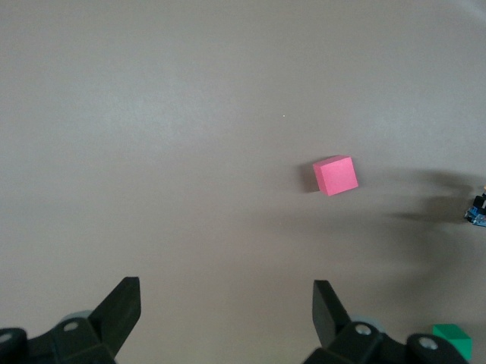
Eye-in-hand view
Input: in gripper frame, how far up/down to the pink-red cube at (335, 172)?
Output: Move 5.2cm up.
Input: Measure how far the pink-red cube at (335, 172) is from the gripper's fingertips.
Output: Estimated at 42.9cm.
